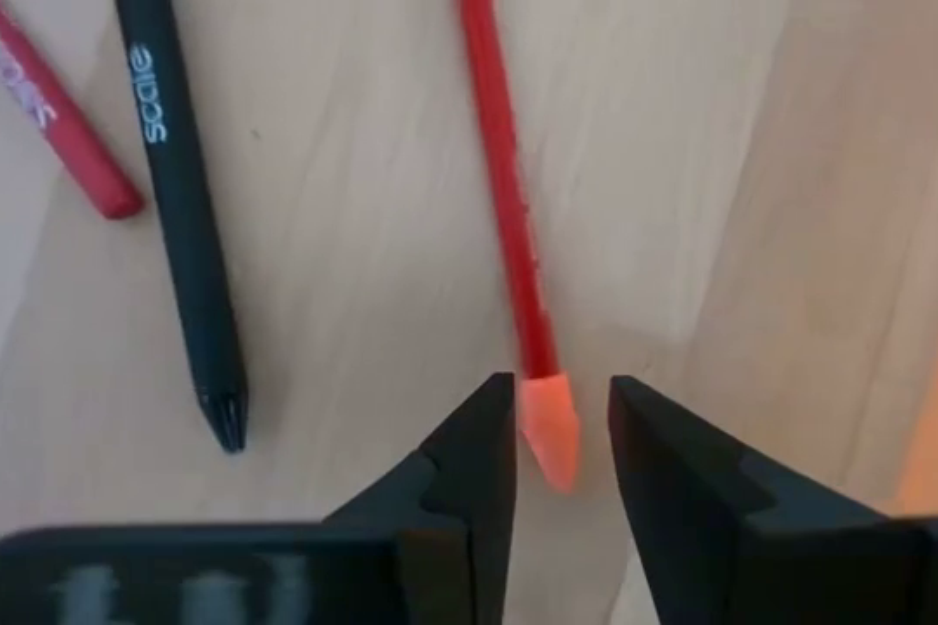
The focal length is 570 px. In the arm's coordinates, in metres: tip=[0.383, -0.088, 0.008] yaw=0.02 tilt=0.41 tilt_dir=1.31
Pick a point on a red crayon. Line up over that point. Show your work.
Red crayon: pixel (47, 105)
Going straight down, the gripper lands at: (556, 395)
Gap right in the image ≈ -0.105 m
Gap up in the image ≈ 0.059 m
Image right, in the arm's axes = (cos(yaw), sin(yaw)) = (cos(0.02), sin(0.02)) = (1.000, 0.020)
Image up, in the arm's axes = (-sin(yaw), cos(yaw)) = (-0.020, 1.000)
Move = gap right × image right + gap up × image up = -0.105 × (1.000, 0.020) + 0.059 × (-0.020, 1.000) = (-0.106, 0.057) m
Goal = tip + move = (0.383, -0.088) + (-0.106, 0.057) = (0.277, -0.031) m
Distance to move = √((-0.106)² + 0.057²) = 0.120 m
Lined up to begin with (within 0.02 m)? 0.120 ≥ 0.02, so no
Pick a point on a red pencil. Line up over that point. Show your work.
Red pencil: pixel (508, 209)
Going straight down, the gripper lands at: (556, 395)
Gap right in the image ≈ -0.011 m
Gap up in the image ≈ 0.041 m
Image right, in the arm's axes = (cos(yaw), sin(yaw)) = (cos(0.02), sin(0.02)) = (1.000, 0.020)
Image up, in the arm's axes = (-sin(yaw), cos(yaw)) = (-0.020, 1.000)
Move = gap right × image right + gap up × image up = -0.011 × (1.000, 0.020) + 0.041 × (-0.020, 1.000) = (-0.012, 0.041) m
Goal = tip + move = (0.383, -0.088) + (-0.012, 0.041) = (0.371, -0.047) m
Distance to move = √((-0.012)² + 0.041²) = 0.043 m
Lined up to begin with (within 0.02 m)? 0.043 ≥ 0.02, so no
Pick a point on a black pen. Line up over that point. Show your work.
Black pen: pixel (178, 228)
Going straight down, the gripper lands at: (556, 395)
Gap right in the image ≈ -0.078 m
Gap up in the image ≈ 0.035 m
Image right, in the arm's axes = (cos(yaw), sin(yaw)) = (cos(0.02), sin(0.02)) = (1.000, 0.020)
Image up, in the arm's axes = (-sin(yaw), cos(yaw)) = (-0.020, 1.000)
Move = gap right × image right + gap up × image up = -0.078 × (1.000, 0.020) + 0.035 × (-0.020, 1.000) = (-0.079, 0.033) m
Goal = tip + move = (0.383, -0.088) + (-0.079, 0.033) = (0.304, -0.055) m
Distance to move = √((-0.079)² + 0.033²) = 0.086 m
Lined up to begin with (within 0.02 m)? 0.086 ≥ 0.02, so no
